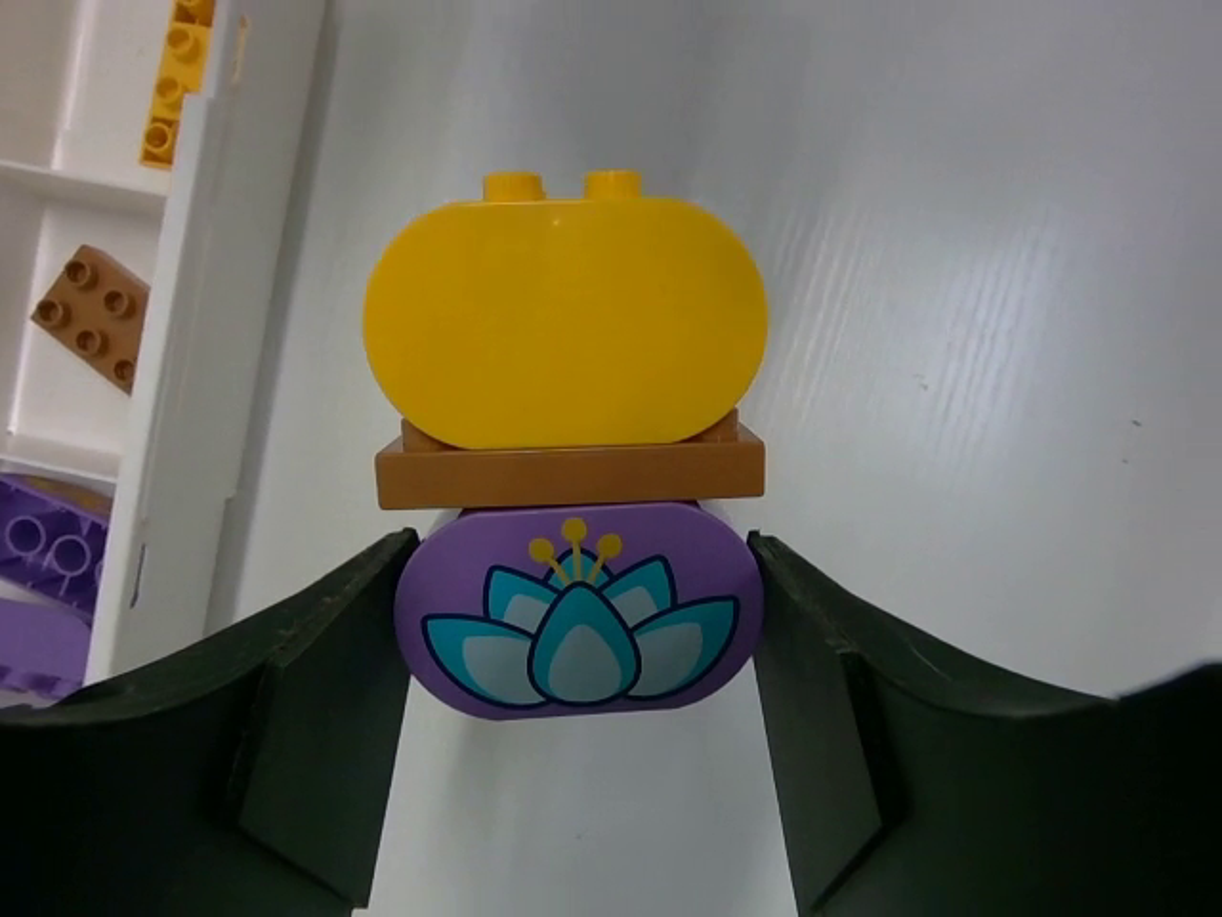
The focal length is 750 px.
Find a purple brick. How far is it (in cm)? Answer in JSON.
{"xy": [573, 633], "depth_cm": 12.8}
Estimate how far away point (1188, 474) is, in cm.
24.8
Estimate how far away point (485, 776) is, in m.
0.261
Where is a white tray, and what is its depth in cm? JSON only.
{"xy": [203, 381], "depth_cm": 22.5}
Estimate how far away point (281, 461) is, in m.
0.261
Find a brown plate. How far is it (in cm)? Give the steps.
Position in the image: (569, 467)
Opposite edges: (374, 467), (764, 456)
Span in pixels = √((764 - 374)² + (467 - 456)²) = 390 px
Actual span ≈ 6.4 cm
Distance = focal length · actual span / span in pixels = 750 · 6.4 / 390 = 12.3 cm
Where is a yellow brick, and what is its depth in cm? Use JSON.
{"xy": [562, 316], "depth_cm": 11.6}
